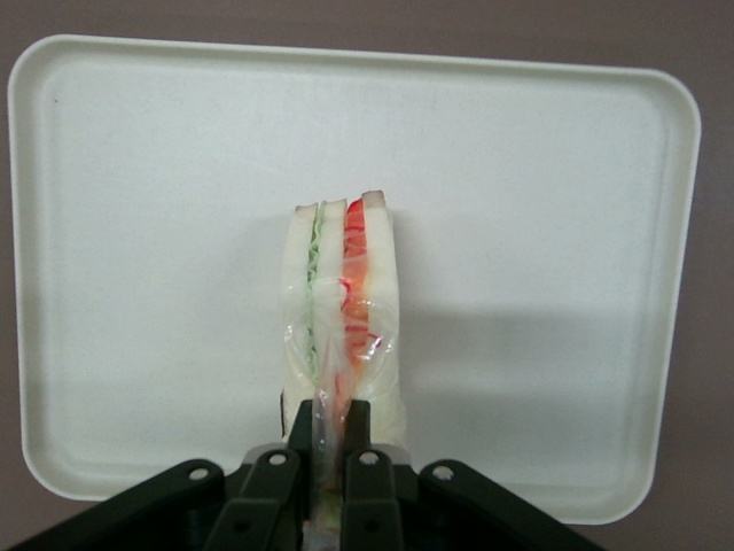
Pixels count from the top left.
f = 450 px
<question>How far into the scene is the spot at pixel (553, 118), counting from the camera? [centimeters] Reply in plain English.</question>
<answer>Depth: 25.2 cm.</answer>
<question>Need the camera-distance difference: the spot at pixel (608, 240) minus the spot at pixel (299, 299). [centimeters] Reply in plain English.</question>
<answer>8.7 cm behind.</answer>
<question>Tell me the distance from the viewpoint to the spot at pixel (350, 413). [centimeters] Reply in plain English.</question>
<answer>It's roughly 14.5 cm from the lens.</answer>
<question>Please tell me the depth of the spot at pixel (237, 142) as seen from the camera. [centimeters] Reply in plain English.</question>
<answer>The camera is 25.4 cm from the spot at pixel (237, 142).</answer>
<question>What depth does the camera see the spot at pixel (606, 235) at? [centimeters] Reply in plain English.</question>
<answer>I'd say 25.9 cm.</answer>
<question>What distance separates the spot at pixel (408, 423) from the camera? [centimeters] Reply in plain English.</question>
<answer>Somewhere near 27.2 cm.</answer>
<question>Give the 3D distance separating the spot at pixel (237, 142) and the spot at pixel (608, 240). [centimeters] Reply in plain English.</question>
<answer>approx 22.2 cm</answer>
